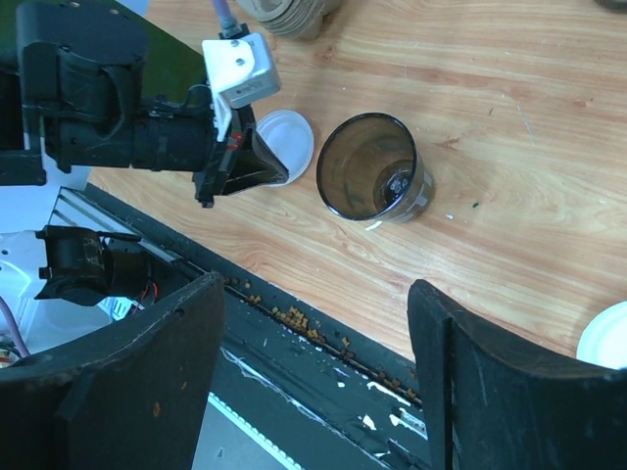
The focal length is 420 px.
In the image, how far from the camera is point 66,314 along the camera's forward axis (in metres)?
0.714

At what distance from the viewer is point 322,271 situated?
1.483 feet

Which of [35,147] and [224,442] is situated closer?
[35,147]

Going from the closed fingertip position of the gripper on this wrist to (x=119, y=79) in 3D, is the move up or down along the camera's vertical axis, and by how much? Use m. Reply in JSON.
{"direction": "up", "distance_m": 0.116}

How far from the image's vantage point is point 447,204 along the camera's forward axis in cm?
38.8

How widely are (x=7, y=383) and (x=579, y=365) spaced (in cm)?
8.5

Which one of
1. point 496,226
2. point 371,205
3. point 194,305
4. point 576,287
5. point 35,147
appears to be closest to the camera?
point 194,305

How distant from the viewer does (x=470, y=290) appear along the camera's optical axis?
1.199 feet

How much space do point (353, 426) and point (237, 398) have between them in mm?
148

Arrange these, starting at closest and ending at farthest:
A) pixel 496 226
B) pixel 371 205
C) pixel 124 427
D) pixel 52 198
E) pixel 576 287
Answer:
1. pixel 124 427
2. pixel 576 287
3. pixel 496 226
4. pixel 371 205
5. pixel 52 198

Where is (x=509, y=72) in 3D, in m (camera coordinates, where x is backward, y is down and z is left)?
(-0.372, -0.148, -0.179)

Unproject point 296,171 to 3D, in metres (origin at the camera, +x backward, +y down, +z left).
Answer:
(-0.485, -0.073, 0.019)

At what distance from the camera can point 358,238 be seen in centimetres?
43.4

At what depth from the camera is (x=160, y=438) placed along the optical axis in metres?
0.096

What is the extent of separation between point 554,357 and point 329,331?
39.3cm

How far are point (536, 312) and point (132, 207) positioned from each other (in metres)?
0.574

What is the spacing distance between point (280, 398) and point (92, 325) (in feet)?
1.241

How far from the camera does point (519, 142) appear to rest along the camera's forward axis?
0.360m

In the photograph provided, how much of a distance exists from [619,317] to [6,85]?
0.438 m

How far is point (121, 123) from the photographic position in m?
0.306

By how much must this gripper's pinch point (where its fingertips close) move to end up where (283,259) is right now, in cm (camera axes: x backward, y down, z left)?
(-33.4, 1.1, 3.4)

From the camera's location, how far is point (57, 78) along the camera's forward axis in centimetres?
26.4

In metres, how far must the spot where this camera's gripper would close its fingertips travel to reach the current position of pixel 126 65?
0.206

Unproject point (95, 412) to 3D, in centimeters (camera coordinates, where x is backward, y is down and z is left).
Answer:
(-7.1, 3.0, 3.6)

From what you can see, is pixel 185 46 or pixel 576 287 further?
pixel 185 46

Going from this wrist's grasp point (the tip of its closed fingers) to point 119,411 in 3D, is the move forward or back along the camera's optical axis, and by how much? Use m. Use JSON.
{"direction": "back", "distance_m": 0.071}

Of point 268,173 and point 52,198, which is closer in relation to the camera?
point 268,173
